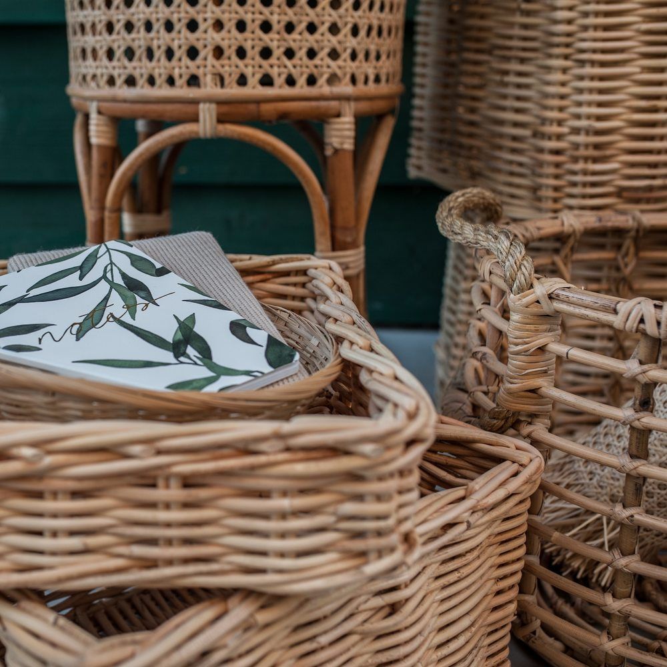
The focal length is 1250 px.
Query: For the basket handle loop and the rattan stool leg @ (343, 191), which is farther from the camera? Tell me briefly.
Result: That's the rattan stool leg.
Query: What does the rattan stool leg @ (343, 191) measure across? Tell me briefly.
Result: Something like 0.024 meters.
Query: Please estimate the real-world length of the woven basket rim @ (236, 94), taking its longest visible dimension. Tell me briefly.
Result: close to 0.283 meters
Query: What's the camera's distance to the woven basket rim @ (236, 94)? Tell me briefly.
Result: 1.032 meters, roughly.
